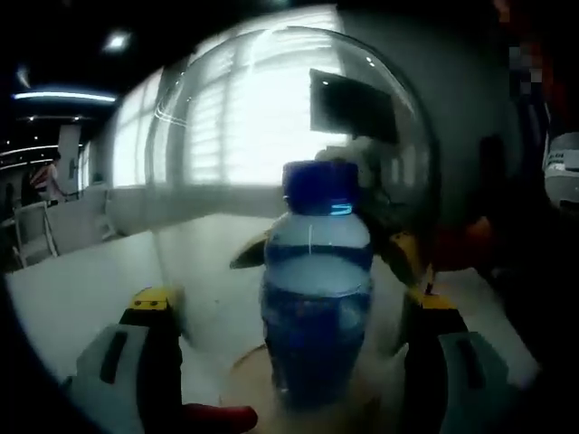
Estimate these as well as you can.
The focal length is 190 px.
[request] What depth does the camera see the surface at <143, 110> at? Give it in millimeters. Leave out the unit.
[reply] 1873
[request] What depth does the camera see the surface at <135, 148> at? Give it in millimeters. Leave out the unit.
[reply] 1982
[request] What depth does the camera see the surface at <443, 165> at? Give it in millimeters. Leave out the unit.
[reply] 919
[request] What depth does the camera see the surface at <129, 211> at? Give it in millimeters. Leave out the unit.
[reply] 2159
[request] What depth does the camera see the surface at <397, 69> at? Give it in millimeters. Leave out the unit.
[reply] 936
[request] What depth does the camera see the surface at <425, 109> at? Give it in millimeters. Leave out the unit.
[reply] 917
